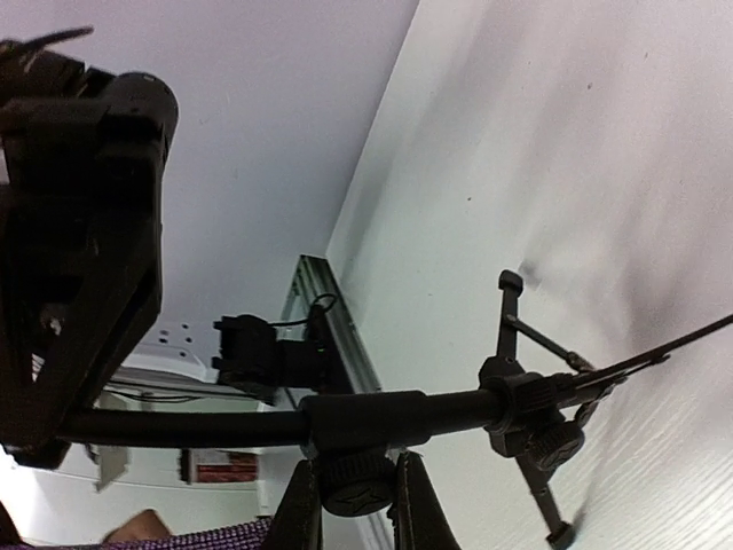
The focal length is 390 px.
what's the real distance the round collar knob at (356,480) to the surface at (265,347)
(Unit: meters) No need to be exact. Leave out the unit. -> 0.38
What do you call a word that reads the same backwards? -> A palindrome.
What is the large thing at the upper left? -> It is a black mechanical device, seen close up and blurry.
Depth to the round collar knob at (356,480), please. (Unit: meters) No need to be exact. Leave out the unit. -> 0.09
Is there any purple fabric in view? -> Yes, there is some purple fabric.
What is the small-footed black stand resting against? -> A white surface.
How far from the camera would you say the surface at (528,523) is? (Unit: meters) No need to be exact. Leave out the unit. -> 0.20
